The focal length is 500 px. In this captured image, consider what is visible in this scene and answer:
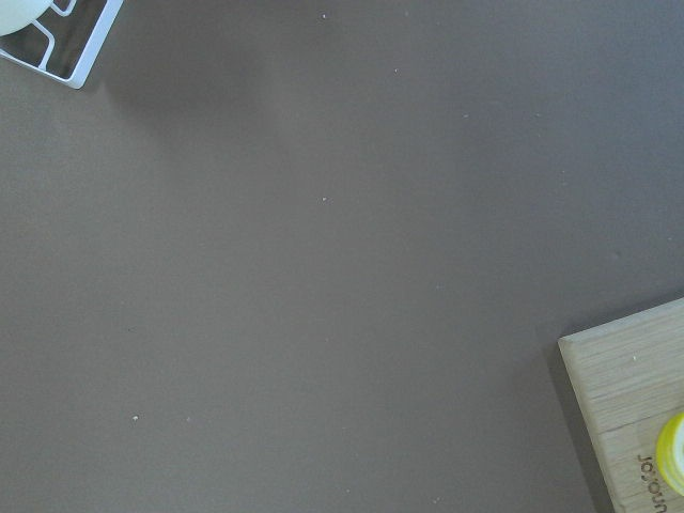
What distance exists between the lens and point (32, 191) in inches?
14.15

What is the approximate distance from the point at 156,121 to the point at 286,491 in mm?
278

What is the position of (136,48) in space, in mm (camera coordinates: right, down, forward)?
(-151, -154, 363)

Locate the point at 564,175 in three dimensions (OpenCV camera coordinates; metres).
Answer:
(0.157, -0.059, 0.350)

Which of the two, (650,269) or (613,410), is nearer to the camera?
(613,410)

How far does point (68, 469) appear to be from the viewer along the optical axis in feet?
1.145

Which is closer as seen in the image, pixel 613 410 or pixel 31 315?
pixel 613 410

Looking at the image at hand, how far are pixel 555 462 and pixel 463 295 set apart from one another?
130 millimetres

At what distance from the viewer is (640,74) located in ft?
1.155

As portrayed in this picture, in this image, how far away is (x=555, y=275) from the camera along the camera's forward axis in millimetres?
347

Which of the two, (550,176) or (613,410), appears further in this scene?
(550,176)

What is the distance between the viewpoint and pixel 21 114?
0.363 metres

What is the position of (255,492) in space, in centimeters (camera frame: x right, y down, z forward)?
(-6.0, 16.2, 34.5)

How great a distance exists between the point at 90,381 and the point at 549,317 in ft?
1.069

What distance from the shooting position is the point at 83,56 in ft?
1.168

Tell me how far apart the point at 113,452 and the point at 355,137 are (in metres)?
0.280

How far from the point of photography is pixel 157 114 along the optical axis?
0.360 meters

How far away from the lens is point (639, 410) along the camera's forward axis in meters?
0.324

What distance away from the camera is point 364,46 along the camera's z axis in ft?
1.175

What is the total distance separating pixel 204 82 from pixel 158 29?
0.053 m

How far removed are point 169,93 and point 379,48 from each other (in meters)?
0.156
